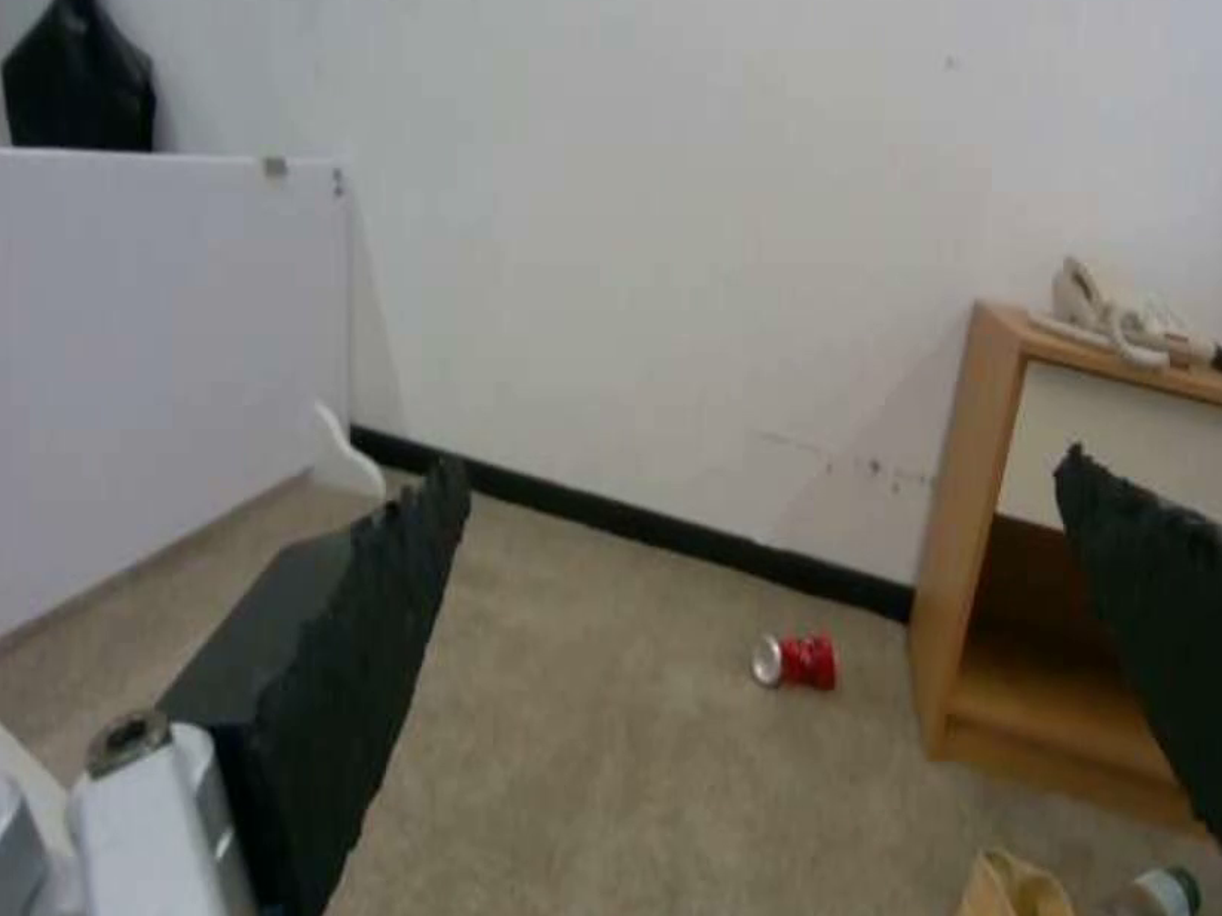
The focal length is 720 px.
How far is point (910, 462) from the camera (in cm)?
120.6
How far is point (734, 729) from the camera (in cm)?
95.7
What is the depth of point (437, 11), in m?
1.184
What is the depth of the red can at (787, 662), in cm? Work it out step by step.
True size ≈ 12.4 cm
Opposite edges: (752, 662), (836, 662)
Size in pixels = 836 - 752 = 84 px
Depth = focal length × true size / size in pixels = 720 × 12.4 / 84 = 106.3 cm
